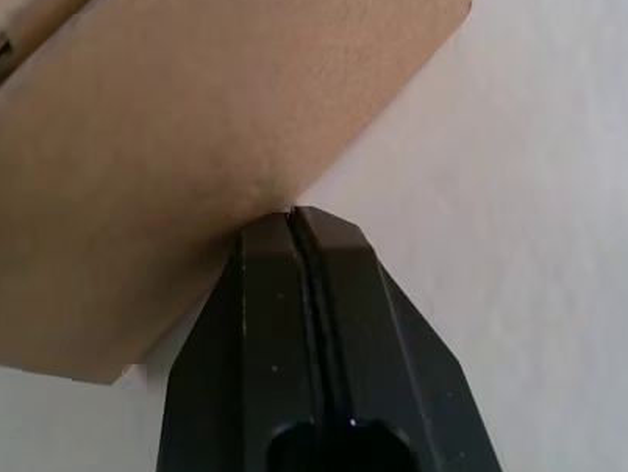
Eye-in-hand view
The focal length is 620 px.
What is the distance between the camera and point 592,322 in centimetres? -> 9.2
If I'm looking through this camera, how far away is point 567,108 in centimetres? -> 10.2
What's the distance from my viewpoint to point 605,418 in centimetres? -> 8.9
